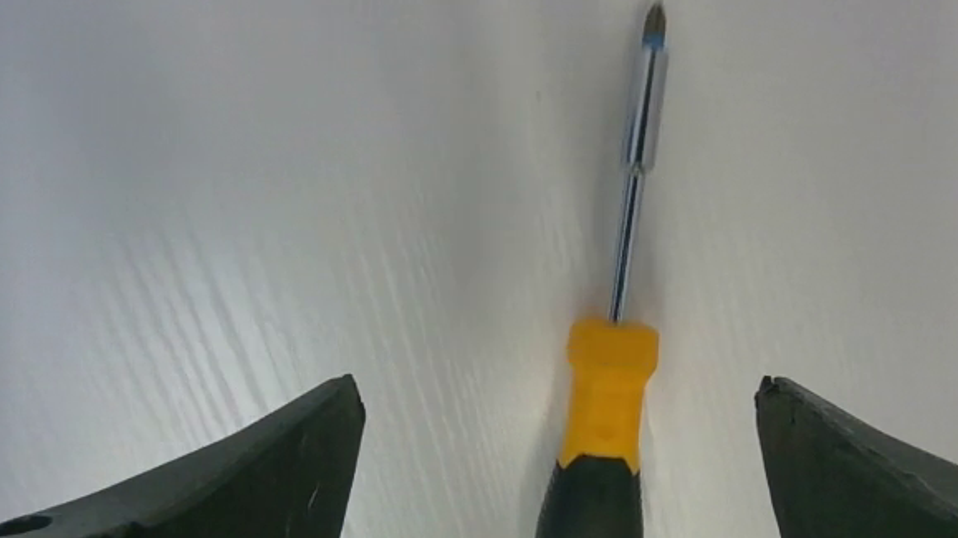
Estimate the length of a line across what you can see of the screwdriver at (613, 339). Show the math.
Real span ≈ 2.5 cm
Edges: (569, 335), (656, 344)
Span in pixels = √((656 − 569)² + (344 − 335)²) = 87 px
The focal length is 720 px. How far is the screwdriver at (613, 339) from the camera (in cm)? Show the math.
Depth = focal length × real span ÷ span in pixels = 720 × 2.5 ÷ 87 = 20.7 cm
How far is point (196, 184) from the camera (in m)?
0.197
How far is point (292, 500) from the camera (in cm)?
11.0
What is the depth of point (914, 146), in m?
0.224
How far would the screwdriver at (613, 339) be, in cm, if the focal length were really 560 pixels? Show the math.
Depth = focal length × real span ÷ span in pixels = 560 × 2.5 ÷ 87 = 16.1 cm
